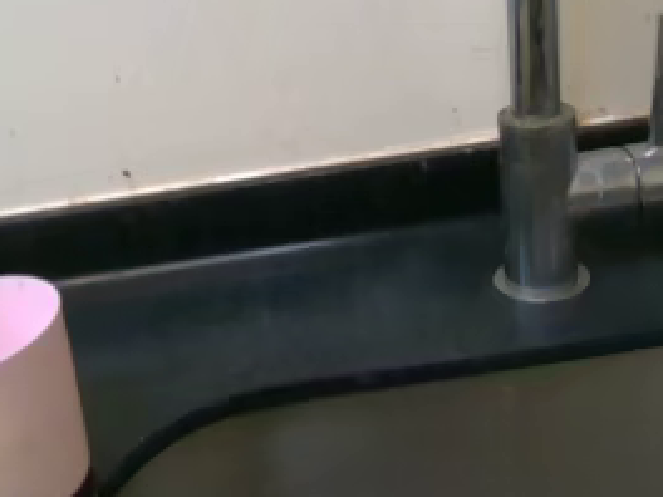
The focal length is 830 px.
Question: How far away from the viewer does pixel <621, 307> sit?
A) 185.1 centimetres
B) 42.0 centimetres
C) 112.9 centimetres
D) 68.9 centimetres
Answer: B

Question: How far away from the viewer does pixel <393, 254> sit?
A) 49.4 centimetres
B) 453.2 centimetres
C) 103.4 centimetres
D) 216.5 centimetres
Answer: A

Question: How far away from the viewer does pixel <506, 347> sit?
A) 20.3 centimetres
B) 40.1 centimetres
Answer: B

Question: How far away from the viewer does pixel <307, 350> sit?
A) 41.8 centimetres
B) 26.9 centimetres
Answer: A

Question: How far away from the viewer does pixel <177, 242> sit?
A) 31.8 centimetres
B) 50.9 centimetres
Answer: B

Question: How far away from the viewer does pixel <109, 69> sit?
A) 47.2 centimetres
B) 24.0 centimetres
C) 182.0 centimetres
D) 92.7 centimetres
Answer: A

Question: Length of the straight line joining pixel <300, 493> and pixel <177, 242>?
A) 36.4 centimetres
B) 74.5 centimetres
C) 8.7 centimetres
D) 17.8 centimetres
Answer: D

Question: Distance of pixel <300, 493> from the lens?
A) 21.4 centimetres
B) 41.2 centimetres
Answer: B

